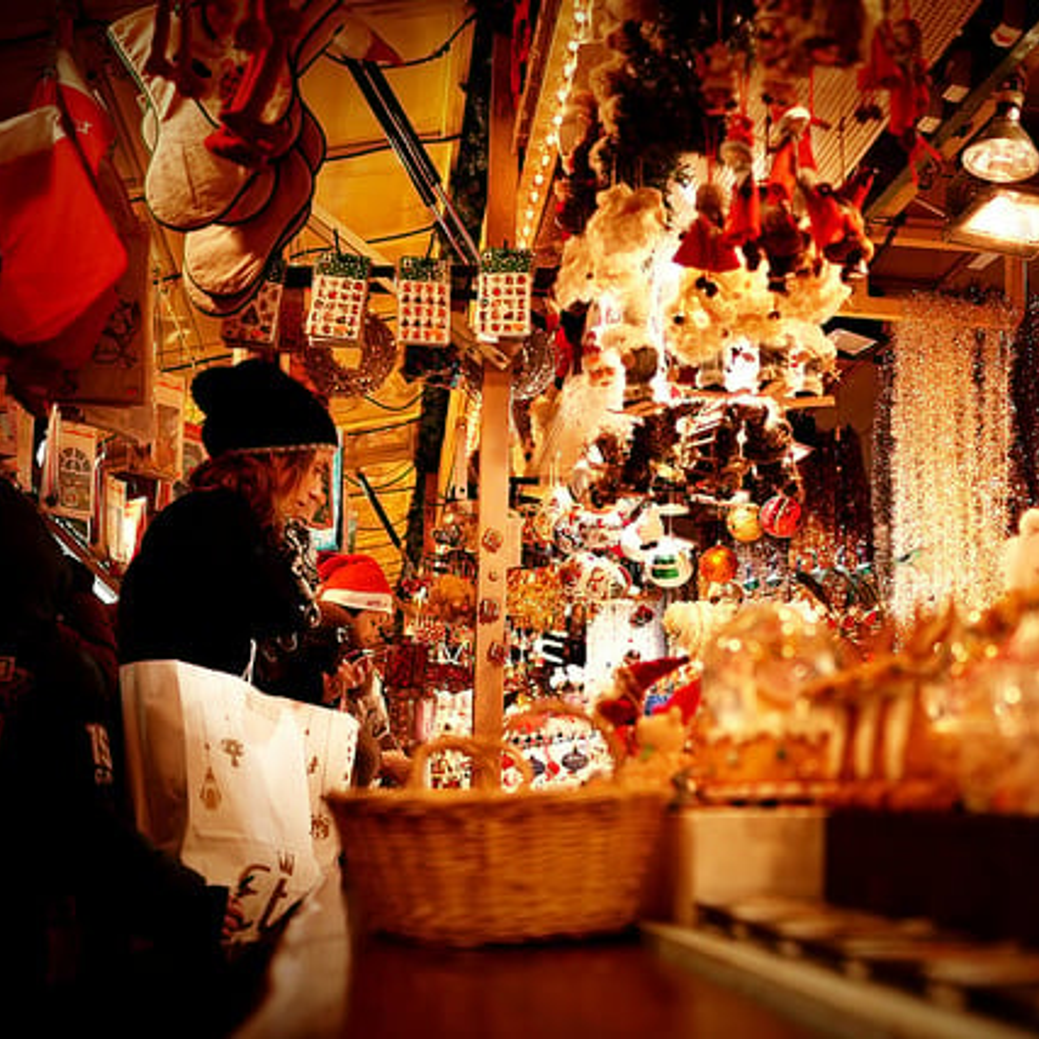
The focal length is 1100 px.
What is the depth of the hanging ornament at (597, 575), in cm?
588.7
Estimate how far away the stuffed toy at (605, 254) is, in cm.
257.0
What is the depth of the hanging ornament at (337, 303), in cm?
408.2
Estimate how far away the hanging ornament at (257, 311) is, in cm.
414.8
